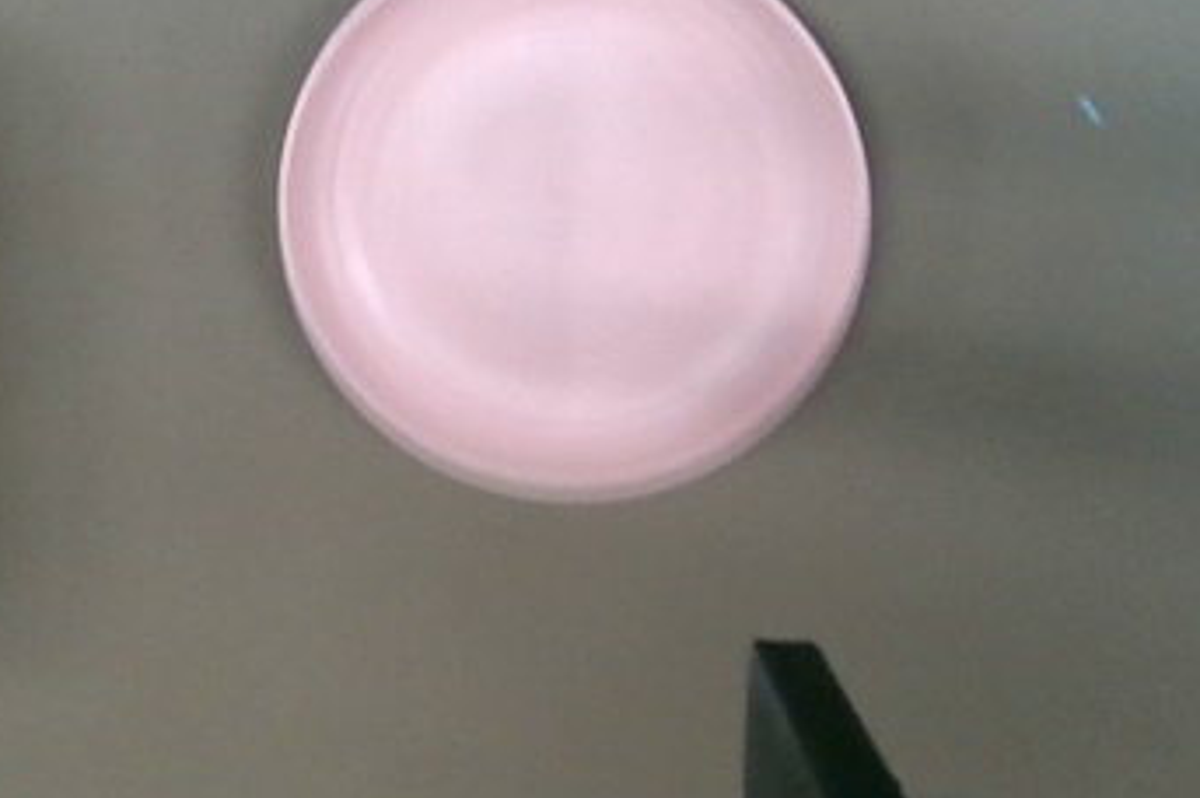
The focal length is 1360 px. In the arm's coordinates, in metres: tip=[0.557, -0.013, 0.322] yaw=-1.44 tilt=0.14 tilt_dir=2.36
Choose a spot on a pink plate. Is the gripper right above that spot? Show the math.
Pink plate: pixel (575, 204)
Spot straight below the gripper: (504, 217)
Error right in the picture ≈ 0.026 m
Error up in the picture ≈ 0.005 m
Picture right, in the arm's axes = (cos(yaw), sin(yaw)) = (cos(-1.44), sin(-1.44)) = (0.130, -0.991)
Picture up, in the arm's axes = (-sin(yaw), cos(yaw)) = (0.991, 0.130)
Move = error right × picture right + error up × picture up = 0.026 × (0.130, -0.991) + 0.005 × (0.991, 0.130) = (0.008, -0.025) m
Goal = tip + move = (0.557, -0.013) + (0.008, -0.025) = (0.565, -0.038) m
Distance to move = √(0.008² + (-0.025)²) = 0.026 m
Lined up (within 0.02 m)? 0.026 ≥ 0.02, so no
